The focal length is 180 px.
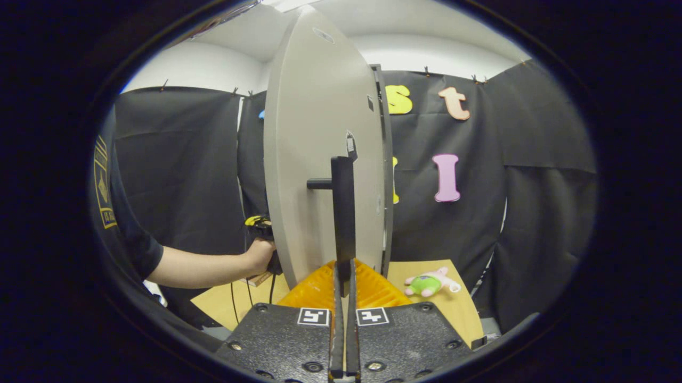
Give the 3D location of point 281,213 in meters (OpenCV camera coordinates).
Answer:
(-0.042, 0.013, 0.110)

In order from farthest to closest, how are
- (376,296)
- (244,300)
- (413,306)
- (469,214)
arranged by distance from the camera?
(469,214) → (244,300) → (376,296) → (413,306)

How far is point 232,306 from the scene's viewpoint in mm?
428

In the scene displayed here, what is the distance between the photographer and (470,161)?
766 mm

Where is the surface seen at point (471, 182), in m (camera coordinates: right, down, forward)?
(0.754, -0.090, 0.782)

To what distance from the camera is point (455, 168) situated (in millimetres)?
803

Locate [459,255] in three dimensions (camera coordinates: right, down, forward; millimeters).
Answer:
(781, 448, 875)

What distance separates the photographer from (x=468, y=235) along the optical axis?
0.835m

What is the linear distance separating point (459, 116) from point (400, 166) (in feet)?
1.777

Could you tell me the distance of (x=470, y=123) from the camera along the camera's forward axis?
715 millimetres

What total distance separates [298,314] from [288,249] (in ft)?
0.199

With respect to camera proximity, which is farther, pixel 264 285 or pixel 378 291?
pixel 264 285

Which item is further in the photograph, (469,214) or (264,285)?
(469,214)

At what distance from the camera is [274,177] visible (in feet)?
0.353

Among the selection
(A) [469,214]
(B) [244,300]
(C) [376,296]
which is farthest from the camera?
(A) [469,214]

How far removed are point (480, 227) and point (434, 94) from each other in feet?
3.244

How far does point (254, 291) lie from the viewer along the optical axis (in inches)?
22.02

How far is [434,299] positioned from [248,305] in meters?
0.738

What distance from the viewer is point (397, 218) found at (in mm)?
913

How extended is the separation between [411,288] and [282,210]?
0.660 meters

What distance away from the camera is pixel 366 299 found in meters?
0.080

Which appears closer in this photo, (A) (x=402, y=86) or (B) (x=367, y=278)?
(B) (x=367, y=278)

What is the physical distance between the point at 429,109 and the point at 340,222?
1.058 metres
